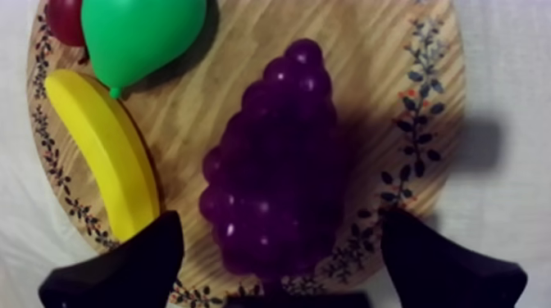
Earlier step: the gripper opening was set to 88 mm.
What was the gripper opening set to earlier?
88 mm
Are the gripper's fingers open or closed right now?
The gripper's fingers are open, with a wide gap between them.
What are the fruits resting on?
They are on a wooden board decorated with a leafy vine border, set on a white cloth.
I want to know how far the smooth yellow banana @ (105, 156) is from the camera. In metres, please.
Roughly 0.172 m.
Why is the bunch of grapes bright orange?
The grapes are purple, not orange.
